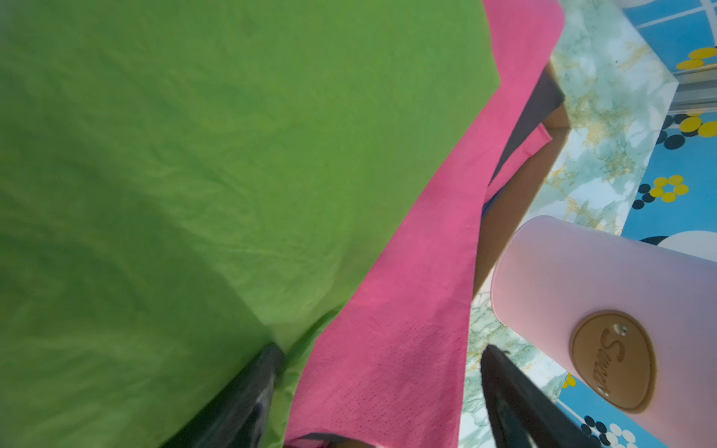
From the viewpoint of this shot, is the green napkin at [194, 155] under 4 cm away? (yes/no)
No
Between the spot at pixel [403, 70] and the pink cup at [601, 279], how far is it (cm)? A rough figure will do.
Approximately 17 cm
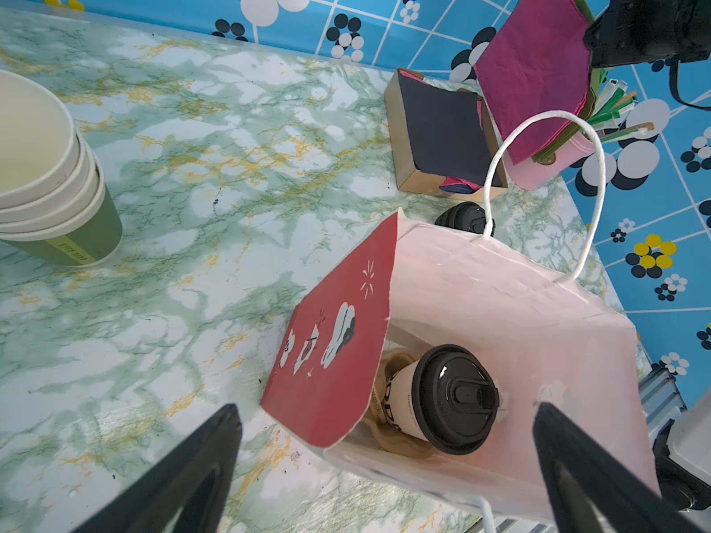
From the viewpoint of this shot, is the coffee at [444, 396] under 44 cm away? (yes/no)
Yes
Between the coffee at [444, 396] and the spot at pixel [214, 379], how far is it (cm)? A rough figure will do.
Approximately 24 cm
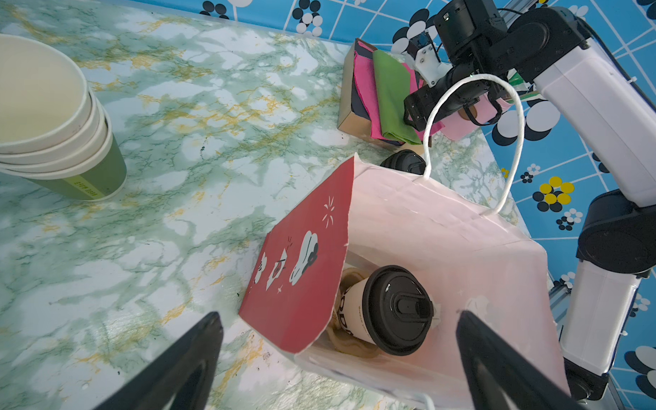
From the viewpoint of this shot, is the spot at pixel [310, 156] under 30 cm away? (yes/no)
No
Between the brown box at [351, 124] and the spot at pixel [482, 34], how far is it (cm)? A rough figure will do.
Approximately 24 cm
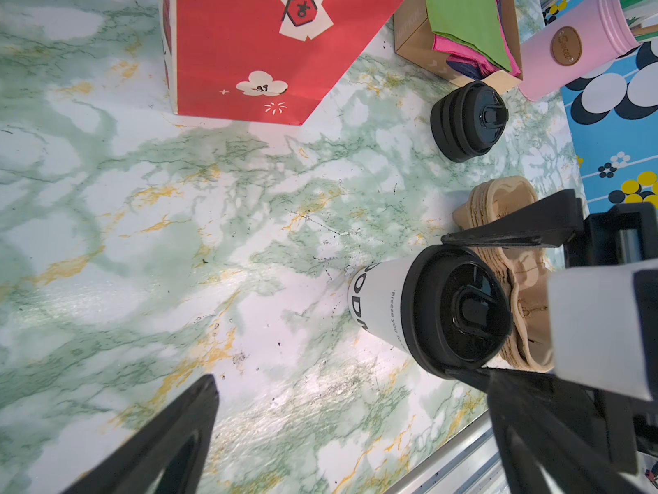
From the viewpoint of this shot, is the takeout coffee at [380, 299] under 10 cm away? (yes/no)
No
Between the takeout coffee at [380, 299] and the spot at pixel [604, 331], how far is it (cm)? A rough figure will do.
Approximately 14 cm
